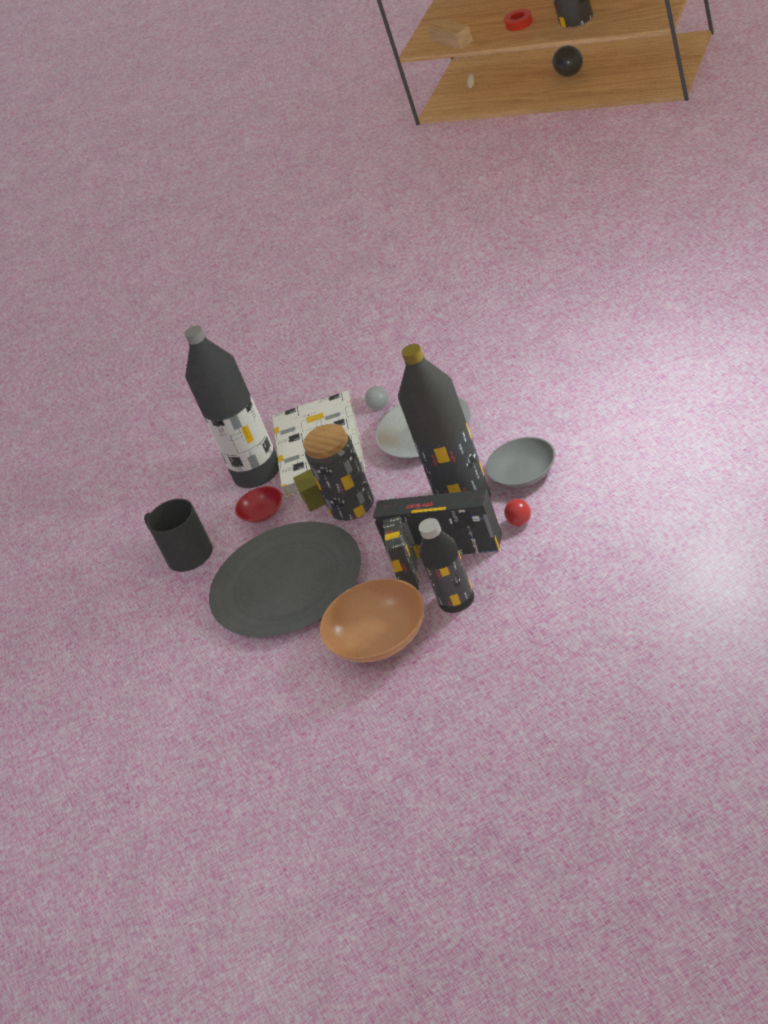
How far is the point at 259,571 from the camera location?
2734 millimetres

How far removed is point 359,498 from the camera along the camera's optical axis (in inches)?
107.87

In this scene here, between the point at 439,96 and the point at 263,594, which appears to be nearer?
the point at 263,594

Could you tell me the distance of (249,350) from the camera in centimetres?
323.3

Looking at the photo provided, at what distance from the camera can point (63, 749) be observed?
2.566 metres

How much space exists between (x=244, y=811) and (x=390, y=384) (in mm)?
943

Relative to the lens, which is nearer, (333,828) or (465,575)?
(333,828)

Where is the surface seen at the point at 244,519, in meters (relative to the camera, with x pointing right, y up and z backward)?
(-0.234, -0.013, -2.813)

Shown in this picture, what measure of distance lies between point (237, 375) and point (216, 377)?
0.146 ft

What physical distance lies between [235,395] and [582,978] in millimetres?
1190

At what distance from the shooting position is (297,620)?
8.557ft

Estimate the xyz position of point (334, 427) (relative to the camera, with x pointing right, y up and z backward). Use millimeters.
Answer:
(-80, 136, -2707)

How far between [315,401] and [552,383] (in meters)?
0.430

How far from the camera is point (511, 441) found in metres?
2.750

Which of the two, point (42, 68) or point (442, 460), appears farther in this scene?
point (42, 68)

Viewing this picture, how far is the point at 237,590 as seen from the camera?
271.1 cm

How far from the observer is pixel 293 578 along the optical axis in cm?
269.6
